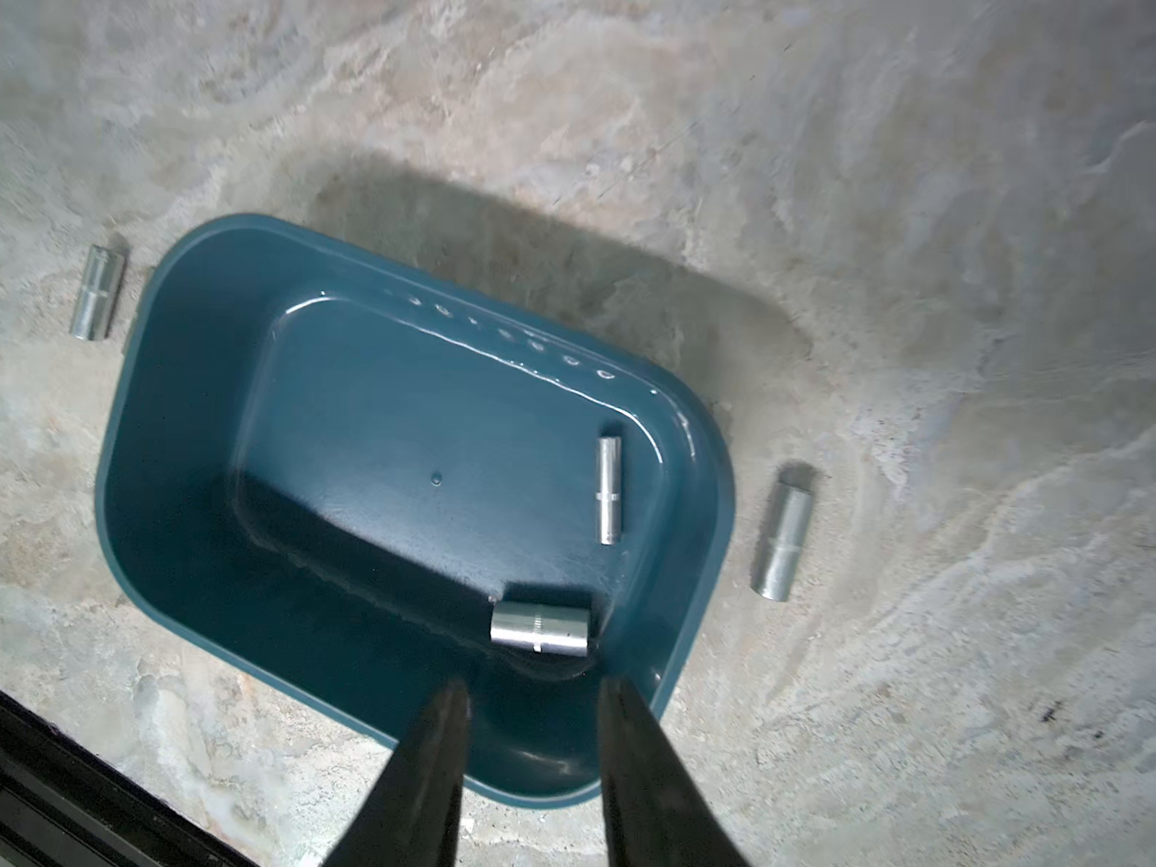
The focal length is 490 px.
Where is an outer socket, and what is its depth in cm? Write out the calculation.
Position in the image: (533, 627)
Edges: (491, 623), (588, 633)
Apparent size = sqrt((588 - 491)**2 + (633 - 623)**2) = 98 px
Actual size ~ 4.6 cm
Distance from the camera = focal length * actual size / apparent size = 490 * 4.6 / 98 = 23.0 cm
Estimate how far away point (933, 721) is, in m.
0.220
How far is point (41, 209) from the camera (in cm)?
26.5
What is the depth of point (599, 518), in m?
0.232
